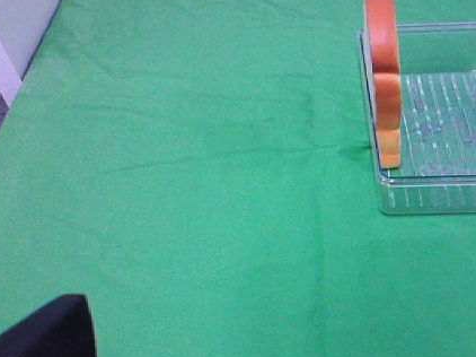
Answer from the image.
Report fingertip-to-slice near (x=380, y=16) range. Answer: 322 mm.
